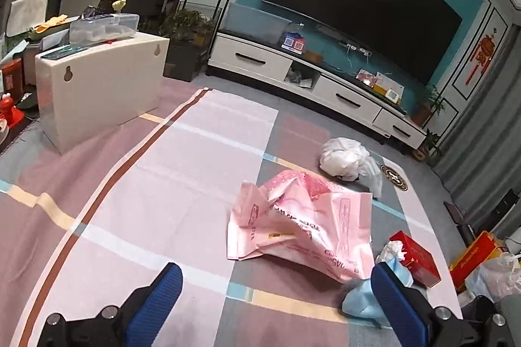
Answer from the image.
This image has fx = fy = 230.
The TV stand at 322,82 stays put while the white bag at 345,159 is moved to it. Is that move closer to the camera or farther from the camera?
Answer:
farther
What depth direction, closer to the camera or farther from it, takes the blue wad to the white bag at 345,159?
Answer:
farther
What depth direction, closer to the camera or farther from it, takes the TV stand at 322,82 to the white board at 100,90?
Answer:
closer
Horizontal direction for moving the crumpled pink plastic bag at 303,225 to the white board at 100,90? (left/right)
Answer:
left
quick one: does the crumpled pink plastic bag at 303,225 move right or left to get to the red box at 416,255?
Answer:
right
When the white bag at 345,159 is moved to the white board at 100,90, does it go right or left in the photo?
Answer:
left
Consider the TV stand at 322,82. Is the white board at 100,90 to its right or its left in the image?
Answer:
left
